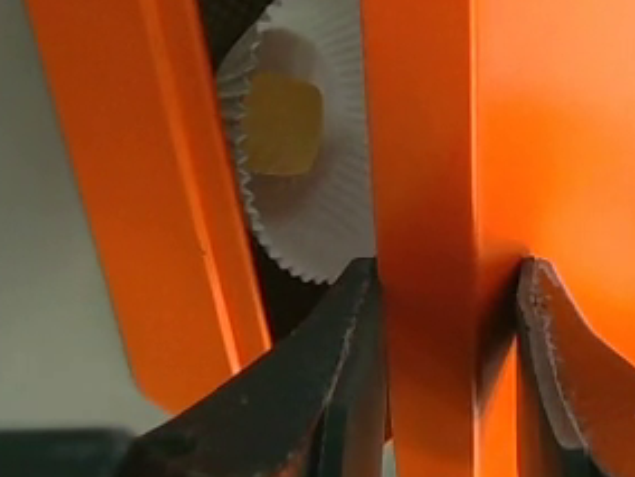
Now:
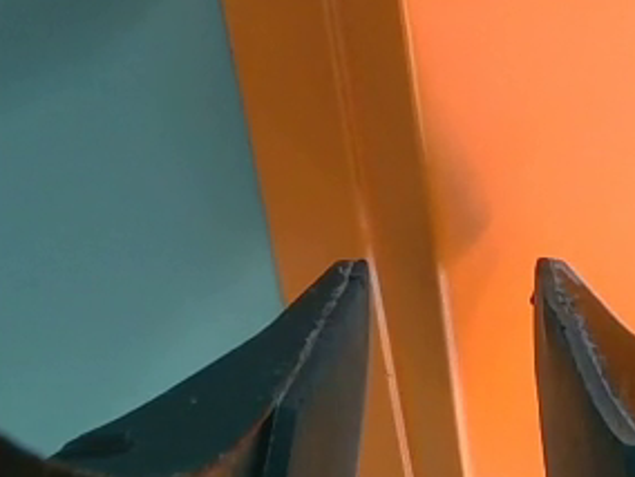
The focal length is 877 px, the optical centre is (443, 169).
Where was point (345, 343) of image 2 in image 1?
on the gripper
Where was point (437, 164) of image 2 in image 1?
moved
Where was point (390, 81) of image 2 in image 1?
moved
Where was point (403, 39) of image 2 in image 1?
moved
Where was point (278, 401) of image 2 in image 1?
on the gripper
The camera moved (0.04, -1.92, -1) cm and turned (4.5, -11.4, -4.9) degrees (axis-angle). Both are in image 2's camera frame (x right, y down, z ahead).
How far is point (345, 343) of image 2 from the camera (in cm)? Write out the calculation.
In image 1: it moves with the camera, so can't triangulate
Depth ≈ 11.7 cm
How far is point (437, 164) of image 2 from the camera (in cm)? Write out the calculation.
In image 1: it moved, so can't triangulate
Depth ≈ 15.6 cm
